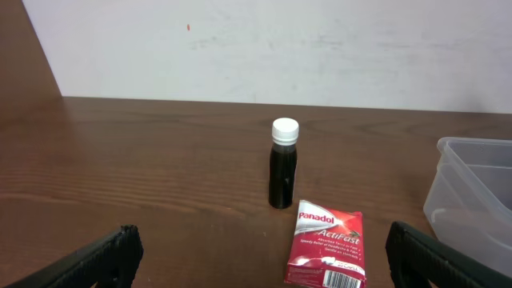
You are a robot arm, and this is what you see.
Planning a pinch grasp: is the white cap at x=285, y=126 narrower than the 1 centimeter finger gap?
no
